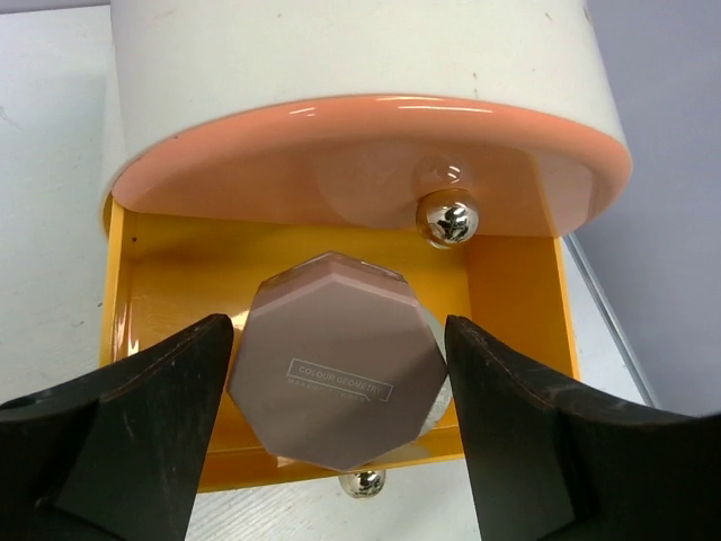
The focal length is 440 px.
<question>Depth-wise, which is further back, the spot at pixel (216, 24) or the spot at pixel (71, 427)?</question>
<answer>the spot at pixel (216, 24)</answer>
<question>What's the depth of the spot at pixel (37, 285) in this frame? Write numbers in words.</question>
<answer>twenty-eight centimetres</answer>
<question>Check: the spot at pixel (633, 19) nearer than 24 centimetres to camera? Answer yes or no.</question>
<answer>no</answer>
